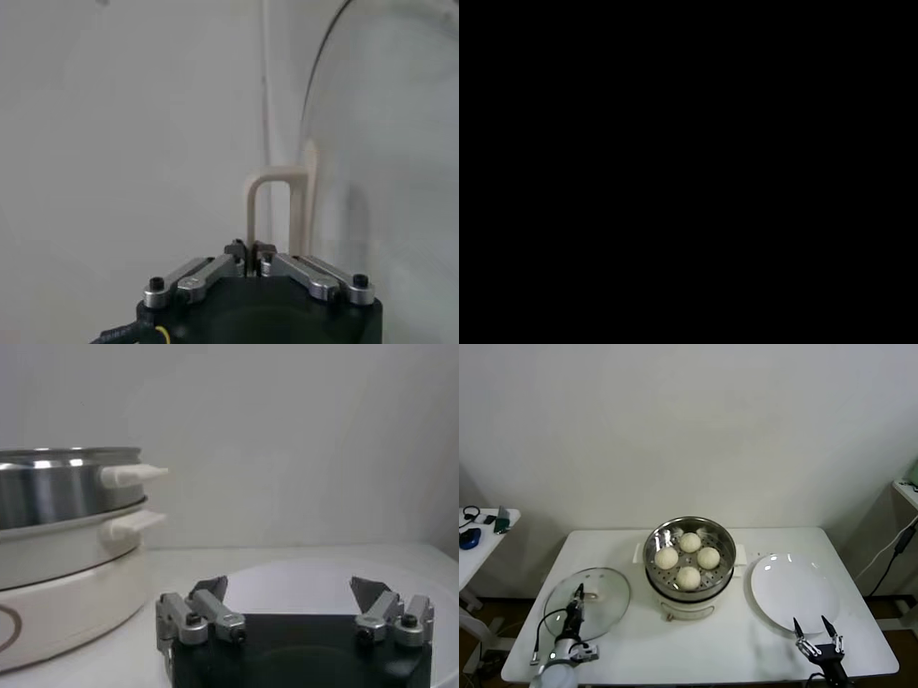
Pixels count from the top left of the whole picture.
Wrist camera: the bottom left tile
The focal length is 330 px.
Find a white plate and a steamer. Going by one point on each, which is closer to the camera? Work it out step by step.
White plate: pixel (281, 582), depth ≈ 48.5 cm
Steamer: pixel (43, 561), depth ≈ 32.0 cm
Comparison: 32.0 < 48.5
Answer: steamer
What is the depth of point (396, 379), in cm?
62.0
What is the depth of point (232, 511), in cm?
69.6
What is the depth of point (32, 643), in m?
0.319
